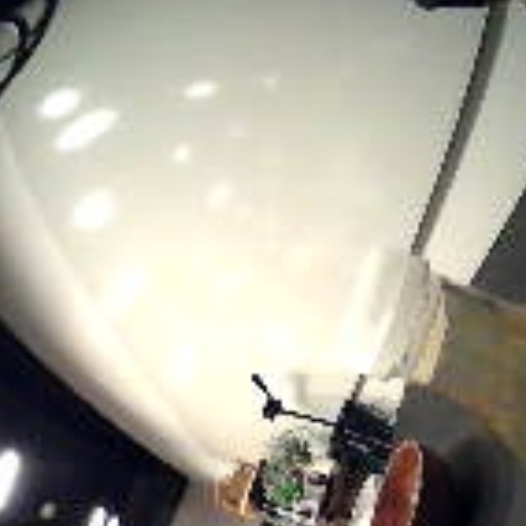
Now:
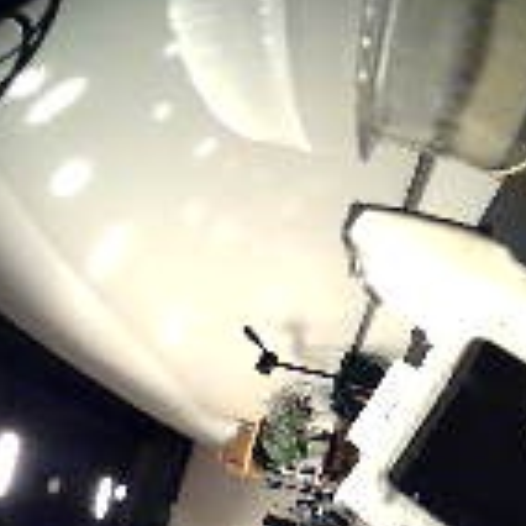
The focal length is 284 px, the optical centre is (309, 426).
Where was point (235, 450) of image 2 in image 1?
[231, 489]
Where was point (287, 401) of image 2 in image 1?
[286, 445]
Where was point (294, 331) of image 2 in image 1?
[297, 381]
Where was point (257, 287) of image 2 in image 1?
[267, 339]
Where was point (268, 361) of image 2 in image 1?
[273, 407]
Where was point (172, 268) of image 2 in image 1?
[190, 316]
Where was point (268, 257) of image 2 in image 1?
[280, 315]
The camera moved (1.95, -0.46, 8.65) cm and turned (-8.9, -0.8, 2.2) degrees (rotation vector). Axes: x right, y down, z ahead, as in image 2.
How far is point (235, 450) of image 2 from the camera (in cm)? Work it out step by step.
Match in image 1: (231, 489)
Lens distortion: small
Corrected for the turn = (231, 489) rotated by (8.9, 0.8, -2.2) degrees = (239, 447)
Disparity in x = 239 − 235 = 4 px, too small to triangulate
Depth by eye ≈ 285.9 cm
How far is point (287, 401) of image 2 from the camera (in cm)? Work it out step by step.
Match in image 1: (286, 445)
Lens distortion: small
Corrected for the turn = (286, 445) rotated by (8.9, 0.8, -2.2) degrees = (290, 402)
Disparity in x = 290 − 287 = 3 px, too small to triangulate
Depth by eye ≈ 166.8 cm
